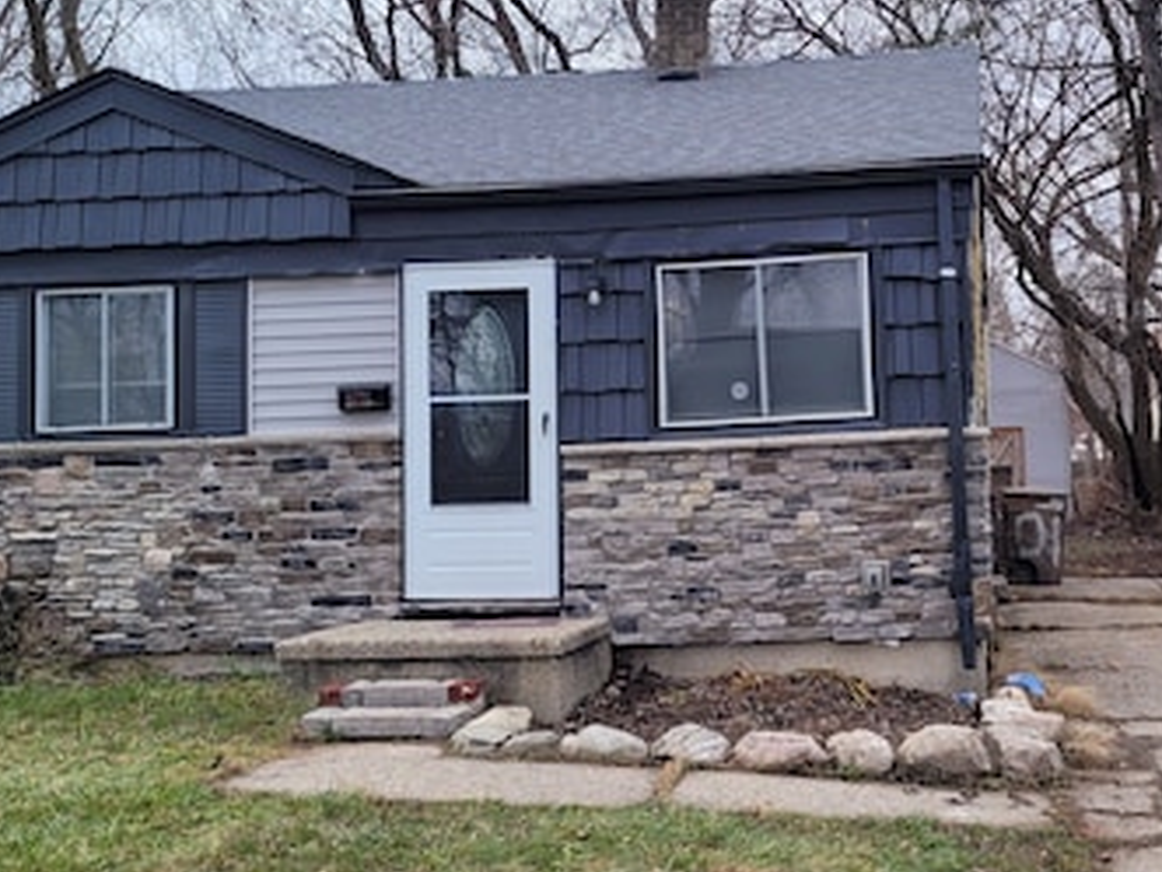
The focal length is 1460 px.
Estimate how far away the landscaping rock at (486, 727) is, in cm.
644.5
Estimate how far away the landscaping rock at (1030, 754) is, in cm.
607.8
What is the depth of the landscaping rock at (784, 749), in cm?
613.3
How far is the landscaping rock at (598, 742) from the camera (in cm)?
630.7
